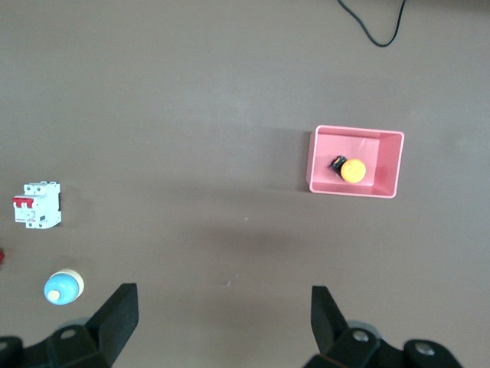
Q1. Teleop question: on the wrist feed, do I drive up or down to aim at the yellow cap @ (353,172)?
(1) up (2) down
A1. (1) up

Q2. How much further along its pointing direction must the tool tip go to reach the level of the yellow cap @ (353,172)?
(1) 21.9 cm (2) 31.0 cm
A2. (2) 31.0 cm

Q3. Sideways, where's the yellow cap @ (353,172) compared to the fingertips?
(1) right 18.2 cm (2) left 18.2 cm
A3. (1) right 18.2 cm

